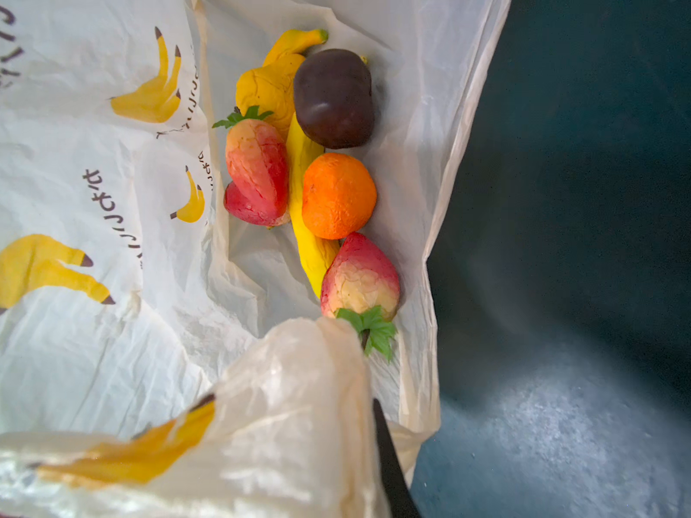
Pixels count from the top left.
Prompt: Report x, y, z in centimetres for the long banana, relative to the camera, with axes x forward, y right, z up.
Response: [21.6, -3.5, 0.0]

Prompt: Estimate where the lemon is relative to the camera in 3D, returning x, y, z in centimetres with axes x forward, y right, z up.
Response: [24.7, -8.0, 12.8]

